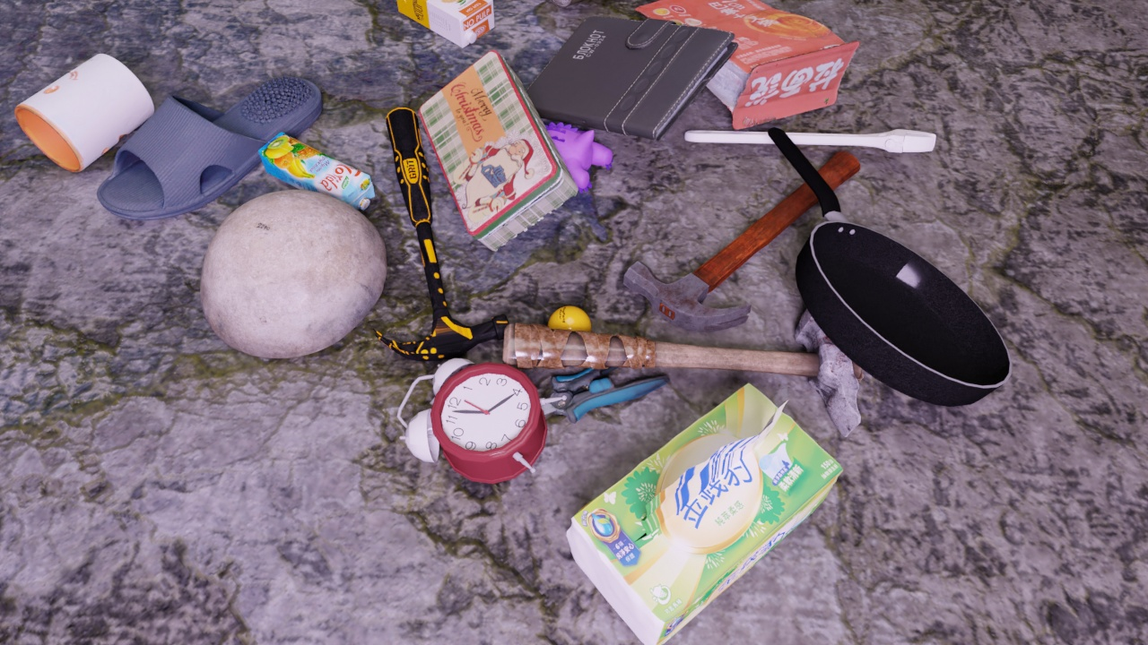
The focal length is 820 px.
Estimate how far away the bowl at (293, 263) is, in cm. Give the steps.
Endpoints: (200, 274), (386, 274)
Real size ≈ 17.1 cm
Size in pixels = 386 - 200 = 186 px
Depth = focal length · real size / size in pixels = 820 · 17.1 / 186 = 75.4 cm
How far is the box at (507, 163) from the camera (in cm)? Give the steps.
Endpoints: (455, 78), (532, 225)
Real size ≈ 17.2 cm
Size in pixels = √((532 - 455)² + (225 - 78)²) = 166 px
Depth = focal length · real size / size in pixels = 820 · 17.2 / 166 = 85.0 cm
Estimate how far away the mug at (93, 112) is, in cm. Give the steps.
Endpoints: (37, 147), (135, 75)
Real size ≈ 13.0 cm
Size in pixels = √((135 - 37)² + (147 - 75)²) = 122 px
Depth = focal length · real size / size in pixels = 820 · 13.0 / 122 = 87.4 cm
